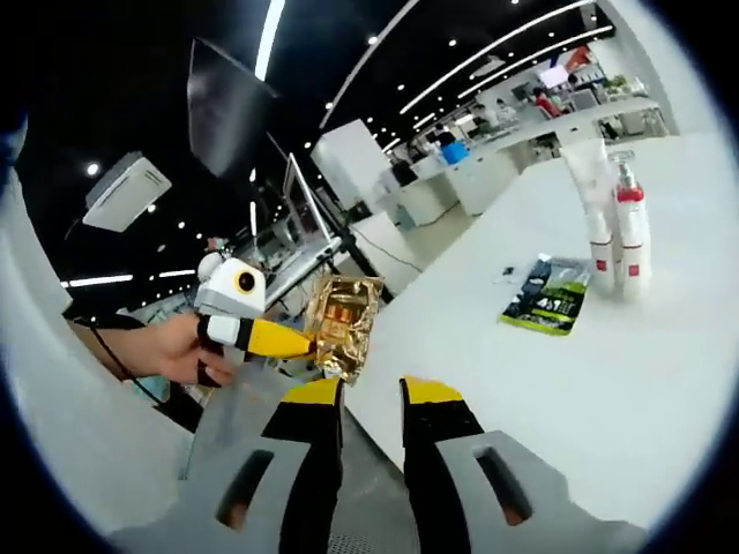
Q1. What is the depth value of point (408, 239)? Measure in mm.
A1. 3761 mm or so.

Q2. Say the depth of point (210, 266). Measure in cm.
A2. Its depth is about 24.2 cm.

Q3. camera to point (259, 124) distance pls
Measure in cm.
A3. Roughly 45.0 cm.

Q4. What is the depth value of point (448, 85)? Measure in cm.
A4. 427.7 cm.

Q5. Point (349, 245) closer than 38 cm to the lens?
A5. no

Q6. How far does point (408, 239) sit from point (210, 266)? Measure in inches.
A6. The distance is about 143.1 in.

